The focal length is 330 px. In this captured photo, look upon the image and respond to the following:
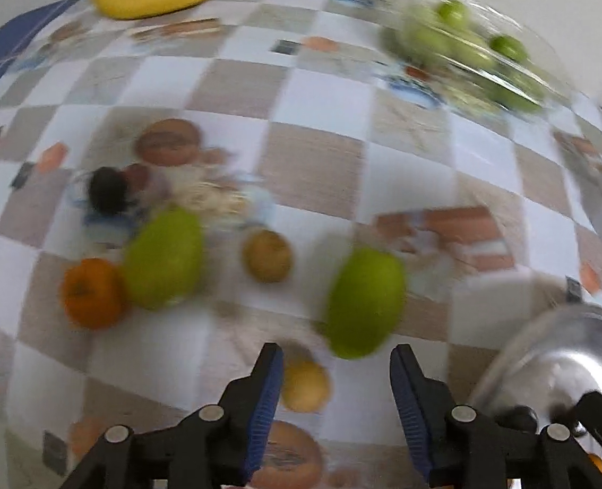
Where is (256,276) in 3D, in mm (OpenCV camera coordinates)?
(-22, 15, 158)

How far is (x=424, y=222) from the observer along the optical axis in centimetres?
19.1

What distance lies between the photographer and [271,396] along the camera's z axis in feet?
0.305

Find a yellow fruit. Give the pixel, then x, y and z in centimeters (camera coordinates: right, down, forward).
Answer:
[305, 385], at (0.1, 6.2, 13.4)

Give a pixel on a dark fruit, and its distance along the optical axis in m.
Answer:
(108, 191), 0.162 m

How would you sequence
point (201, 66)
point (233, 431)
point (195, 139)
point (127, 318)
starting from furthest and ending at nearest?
point (201, 66) → point (195, 139) → point (127, 318) → point (233, 431)

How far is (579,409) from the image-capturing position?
0.103 metres

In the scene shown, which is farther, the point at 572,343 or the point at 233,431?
the point at 572,343

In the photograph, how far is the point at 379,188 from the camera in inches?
7.74

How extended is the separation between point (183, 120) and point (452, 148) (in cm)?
19.5

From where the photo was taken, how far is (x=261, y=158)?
7.81 inches

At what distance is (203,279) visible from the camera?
168mm

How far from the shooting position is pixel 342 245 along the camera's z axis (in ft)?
0.595

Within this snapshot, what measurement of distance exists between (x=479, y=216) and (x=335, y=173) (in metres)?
0.103

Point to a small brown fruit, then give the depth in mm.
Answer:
(267, 255), 154 mm

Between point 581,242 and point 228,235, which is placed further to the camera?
point 581,242

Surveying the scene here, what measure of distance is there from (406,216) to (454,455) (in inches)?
5.94

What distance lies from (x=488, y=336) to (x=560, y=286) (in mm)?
85

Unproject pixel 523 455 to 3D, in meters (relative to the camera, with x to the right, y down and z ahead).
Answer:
(0.054, 0.052, 0.054)

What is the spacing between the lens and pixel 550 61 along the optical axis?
0.236m
